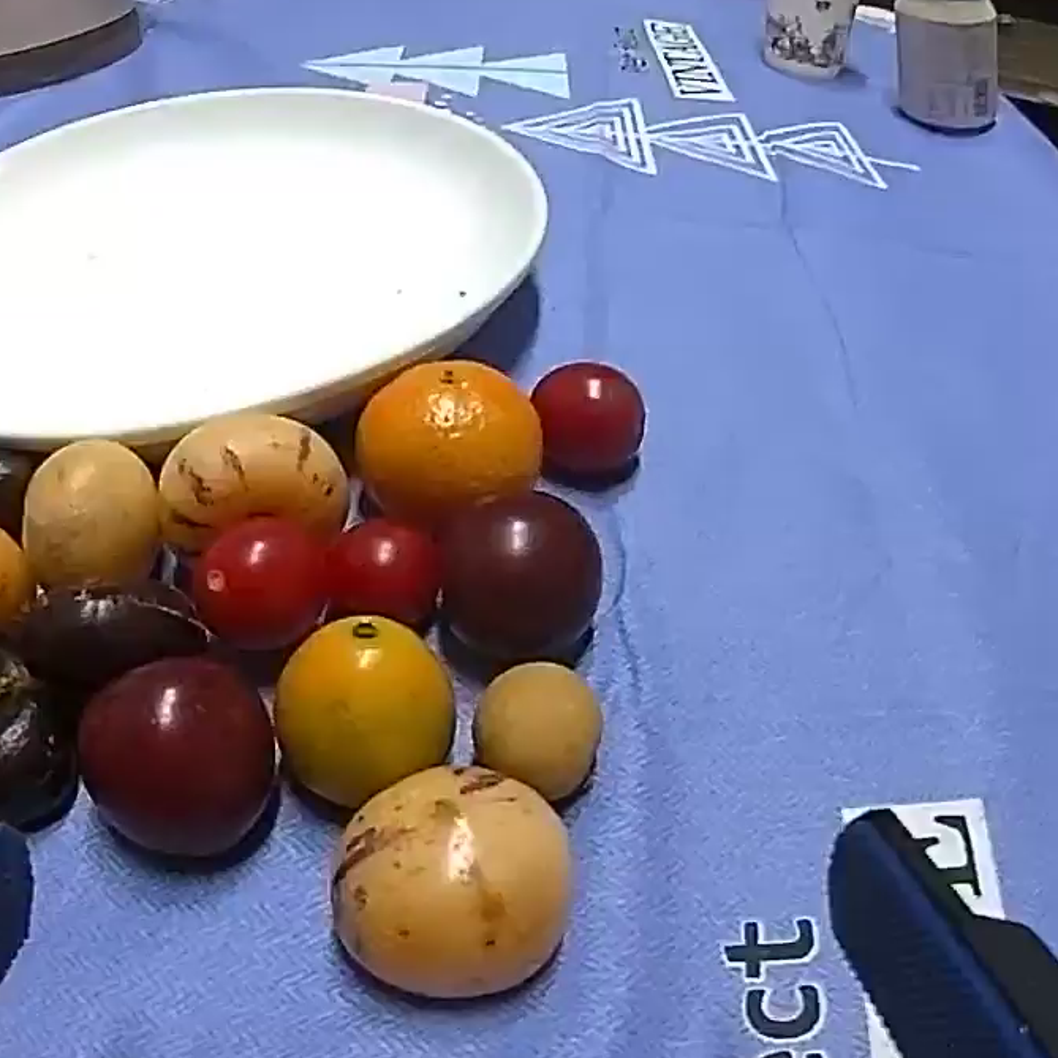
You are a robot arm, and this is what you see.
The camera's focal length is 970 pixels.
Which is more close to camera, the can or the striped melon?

the striped melon

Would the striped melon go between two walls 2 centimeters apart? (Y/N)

N

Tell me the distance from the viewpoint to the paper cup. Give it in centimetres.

51.0 centimeters

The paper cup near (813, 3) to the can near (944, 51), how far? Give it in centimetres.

9.8 centimeters

